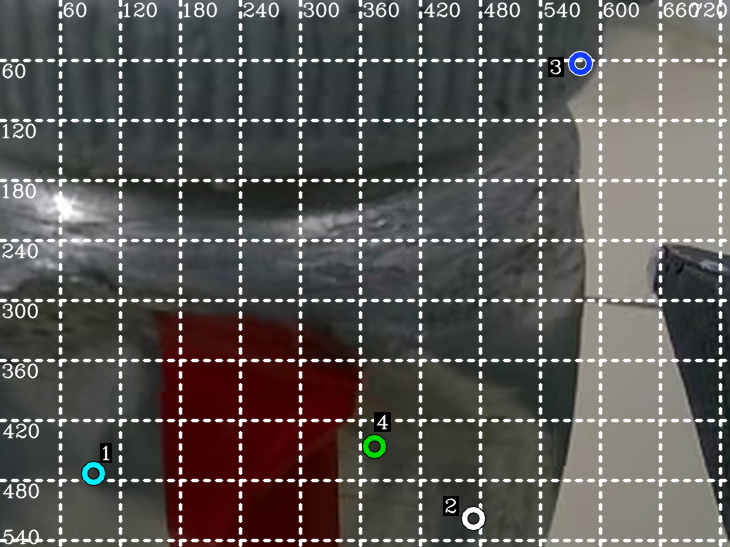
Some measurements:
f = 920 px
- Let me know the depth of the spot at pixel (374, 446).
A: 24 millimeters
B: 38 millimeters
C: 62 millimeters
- C
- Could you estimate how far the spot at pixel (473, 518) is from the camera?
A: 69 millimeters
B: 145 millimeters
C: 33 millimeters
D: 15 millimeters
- A
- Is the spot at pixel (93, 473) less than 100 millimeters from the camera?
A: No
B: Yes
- B
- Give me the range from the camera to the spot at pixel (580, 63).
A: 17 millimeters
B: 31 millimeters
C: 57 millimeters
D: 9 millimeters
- C
